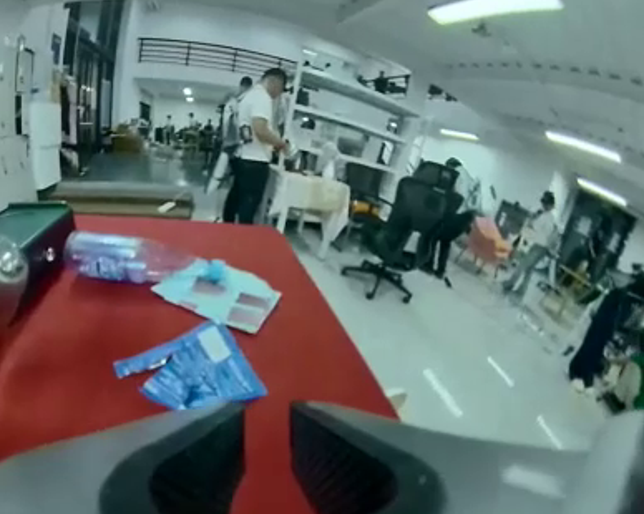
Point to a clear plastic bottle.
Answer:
[118,256]

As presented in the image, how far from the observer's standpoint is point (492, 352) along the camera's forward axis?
6.730 ft

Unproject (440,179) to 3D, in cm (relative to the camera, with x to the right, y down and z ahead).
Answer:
(86.8, -55.7, 179.4)

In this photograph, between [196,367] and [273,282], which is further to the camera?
[273,282]

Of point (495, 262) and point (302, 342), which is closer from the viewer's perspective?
point (302, 342)

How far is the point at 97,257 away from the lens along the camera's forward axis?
0.260 m

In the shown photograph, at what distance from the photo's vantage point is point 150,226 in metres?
0.480

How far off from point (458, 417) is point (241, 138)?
98.36 inches

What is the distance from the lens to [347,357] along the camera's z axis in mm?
303

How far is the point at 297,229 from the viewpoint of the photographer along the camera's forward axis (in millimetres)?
3236

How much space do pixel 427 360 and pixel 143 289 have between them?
6.071 feet

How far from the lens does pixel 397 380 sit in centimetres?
142.9

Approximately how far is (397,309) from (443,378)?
2.455 ft

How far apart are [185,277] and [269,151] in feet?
6.494

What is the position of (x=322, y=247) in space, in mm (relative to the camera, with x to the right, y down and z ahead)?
(11, -97, 2663)

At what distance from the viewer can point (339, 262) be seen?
2726 mm

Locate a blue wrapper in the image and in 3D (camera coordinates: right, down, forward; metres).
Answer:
[193,370], at (-0.116, 0.106, 0.197)

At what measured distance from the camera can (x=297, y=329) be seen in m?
0.325

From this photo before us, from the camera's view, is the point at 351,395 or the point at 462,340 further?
the point at 462,340
